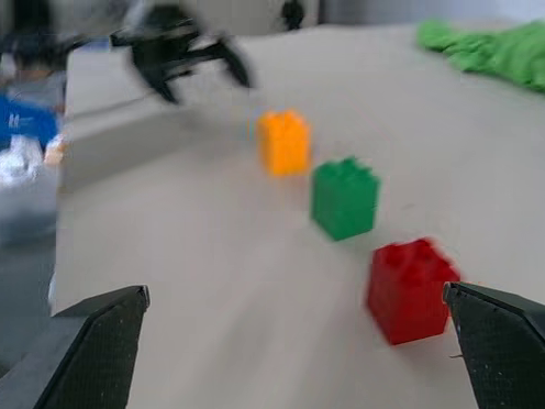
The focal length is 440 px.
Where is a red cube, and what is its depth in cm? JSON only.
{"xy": [410, 274], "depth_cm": 19.5}
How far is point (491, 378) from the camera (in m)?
0.083
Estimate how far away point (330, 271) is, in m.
0.254
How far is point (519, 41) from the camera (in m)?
0.519
